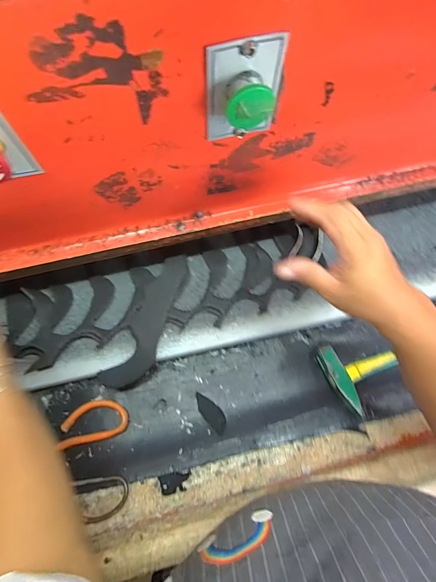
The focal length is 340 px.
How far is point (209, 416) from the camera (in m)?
0.469
